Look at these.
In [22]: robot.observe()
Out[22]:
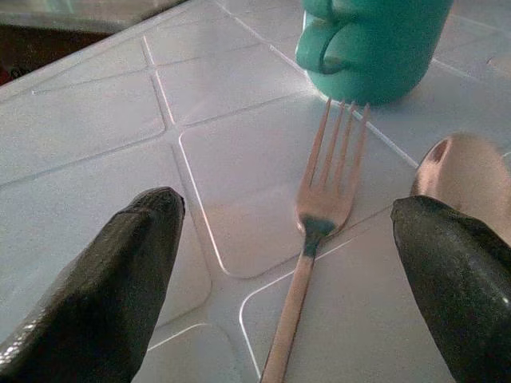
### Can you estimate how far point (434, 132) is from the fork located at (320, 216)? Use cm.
Point (434, 132) lies at a distance from the fork located at (320, 216) of about 9.0 cm.

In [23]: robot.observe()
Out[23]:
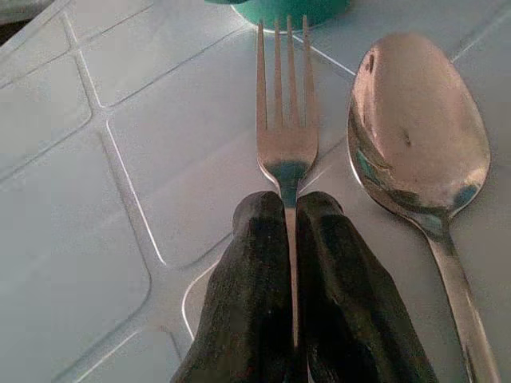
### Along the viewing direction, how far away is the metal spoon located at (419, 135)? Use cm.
The depth at the metal spoon located at (419, 135) is 10.2 cm.

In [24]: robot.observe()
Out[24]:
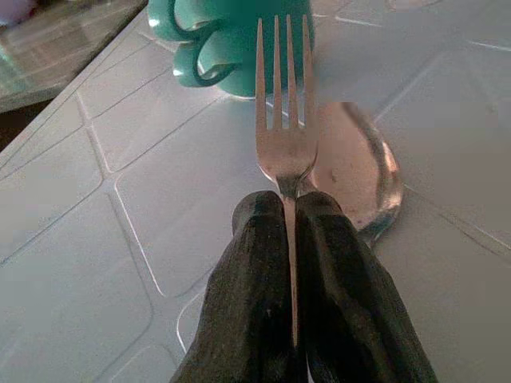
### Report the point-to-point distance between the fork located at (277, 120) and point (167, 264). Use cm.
The segment joining the fork located at (277, 120) and point (167, 264) has a length of 7.6 cm.

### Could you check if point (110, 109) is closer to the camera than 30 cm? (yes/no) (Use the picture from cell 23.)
Yes.

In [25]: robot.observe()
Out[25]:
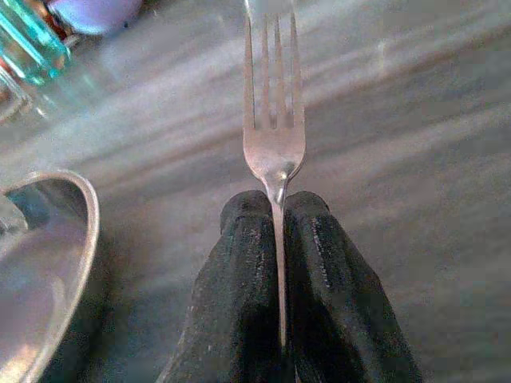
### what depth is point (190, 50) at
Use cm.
Seen from the camera, point (190, 50) lies at a depth of 27.7 cm.

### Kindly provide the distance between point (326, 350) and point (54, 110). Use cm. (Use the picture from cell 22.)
Point (326, 350) and point (54, 110) are 21.3 cm apart.

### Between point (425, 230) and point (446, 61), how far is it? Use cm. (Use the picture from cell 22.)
Going straight from point (446, 61) to point (425, 230) covers 21.2 cm.

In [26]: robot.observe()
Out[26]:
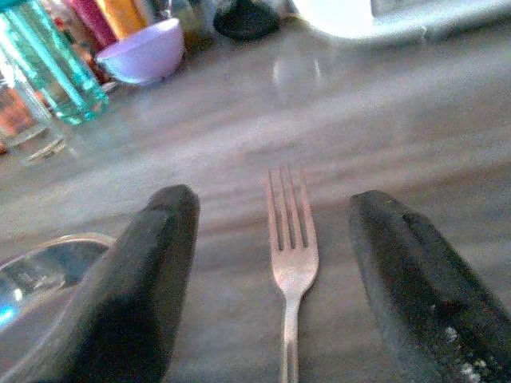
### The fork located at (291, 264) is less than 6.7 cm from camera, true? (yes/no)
No.

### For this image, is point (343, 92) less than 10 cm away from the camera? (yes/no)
No.

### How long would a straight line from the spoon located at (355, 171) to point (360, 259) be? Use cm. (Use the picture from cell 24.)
Point (360, 259) lies at a distance from the spoon located at (355, 171) of about 6.0 cm.

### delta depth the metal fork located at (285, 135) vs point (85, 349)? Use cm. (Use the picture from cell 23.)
Measured from the camera, the metal fork located at (285, 135) sits behind point (85, 349) by 2.9 cm.

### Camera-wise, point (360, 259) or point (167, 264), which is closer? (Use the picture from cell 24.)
Of the two, point (360, 259) and point (167, 264), the one nearest the camera is point (360, 259).

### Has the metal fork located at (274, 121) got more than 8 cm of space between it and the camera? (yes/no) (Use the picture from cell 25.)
Yes.

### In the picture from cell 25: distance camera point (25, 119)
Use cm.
The camera sees point (25, 119) at a depth of 38.2 cm.

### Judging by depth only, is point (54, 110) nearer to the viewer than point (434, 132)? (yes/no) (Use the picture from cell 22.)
No.

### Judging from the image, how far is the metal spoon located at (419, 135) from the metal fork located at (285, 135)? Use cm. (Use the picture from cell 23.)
The distance separating the metal spoon located at (419, 135) and the metal fork located at (285, 135) is roughly 4.6 cm.

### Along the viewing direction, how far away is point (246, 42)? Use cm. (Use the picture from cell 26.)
The camera sees point (246, 42) at a depth of 49.4 cm.

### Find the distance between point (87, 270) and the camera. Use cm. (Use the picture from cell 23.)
Point (87, 270) sits 11.0 cm from the camera.

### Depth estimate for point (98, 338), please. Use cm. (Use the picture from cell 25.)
The z-distance from the camera to point (98, 338) is 12.0 cm.

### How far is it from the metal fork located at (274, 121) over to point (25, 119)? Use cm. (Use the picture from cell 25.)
Going straight from the metal fork located at (274, 121) to point (25, 119) covers 38.4 cm.

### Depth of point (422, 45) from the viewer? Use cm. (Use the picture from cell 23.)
Point (422, 45) is at a depth of 11.7 cm.

